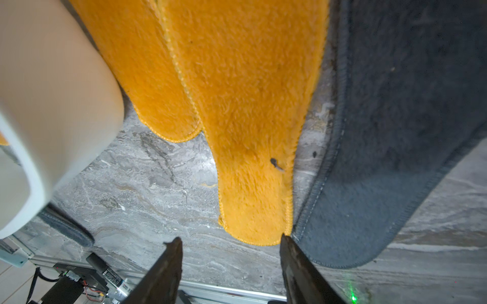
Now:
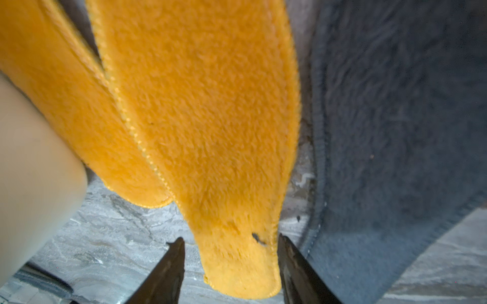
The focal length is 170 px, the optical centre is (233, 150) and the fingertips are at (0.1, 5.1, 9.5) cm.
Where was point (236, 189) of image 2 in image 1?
[260, 111]
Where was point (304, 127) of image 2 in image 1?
[329, 48]
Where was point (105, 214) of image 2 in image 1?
[133, 154]
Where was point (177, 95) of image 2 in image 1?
[216, 11]
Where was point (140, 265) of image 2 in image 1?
[159, 211]
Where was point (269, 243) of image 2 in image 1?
[286, 169]
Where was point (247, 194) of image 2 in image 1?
[270, 116]
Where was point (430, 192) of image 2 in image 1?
[447, 111]
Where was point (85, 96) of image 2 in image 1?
[134, 20]
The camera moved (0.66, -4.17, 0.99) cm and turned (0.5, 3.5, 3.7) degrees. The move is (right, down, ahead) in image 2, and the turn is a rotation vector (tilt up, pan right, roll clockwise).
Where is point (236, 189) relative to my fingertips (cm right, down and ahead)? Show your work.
Match in image 1: (260, 111)
Lens distortion: small
Corrected for the turn = (260, 111) rotated by (-0.5, -3.5, -3.7) degrees = (247, 112)
Disparity in y = 112 - 189 = -77 px
Pixels from centre = 112 - 150 = -38 px
Depth = (focal length * move down - pixels from centre * move ahead) / disparity = (170 * (-4.17) - (-38) * 0.99) / (-77) = (-708.9 - (-37.62)) / (-77) = -671.28 / (-77) = 8.7 cm
Right of the camera = (x - centre x) * depth / focal length = (236 - 233) * 8.7 / 170 = 0.2 cm
Down from the camera = (y - centre y) * depth / focal length = (189 - 150) * 8.7 / 170 = 2.0 cm
Offset = (right, down, depth) - fingertips = (0.2, 2.0, 8.7) - (0.1, 5.1, 9.5) = (0.1, -3.1, -0.8) cm
Between the fingers? no
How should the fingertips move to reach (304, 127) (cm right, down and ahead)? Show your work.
Match in image 1: (329, 48)
Lens distortion: small
Corrected for the turn = (329, 48) rotated by (-0.5, -3.5, -3.7) degrees = (309, 48)
Disparity in y = 48 - 127 = -79 px
Pixels from centre = 48 - 150 = -102 px
Depth = (focal length * move down - pixels from centre * move ahead) / disparity = (170 * (-4.17) - (-102) * 0.99) / (-79) = (-708.9 - (-100.98)) / (-79) = -607.92 / (-79) = 7.7 cm
Right of the camera = (x - centre x) * depth / focal length = (304 - 233) * 7.7 / 170 = 3.2 cm
Down from the camera = (y - centre y) * depth / focal length = (127 - 150) * 7.7 / 170 = -1.0 cm
Offset = (right, down, depth) - fingertips = (3.2, -1.0, 7.7) - (0.1, 5.1, 9.5) = (3.1, -6.1, -1.8) cm
Between the fingers? no
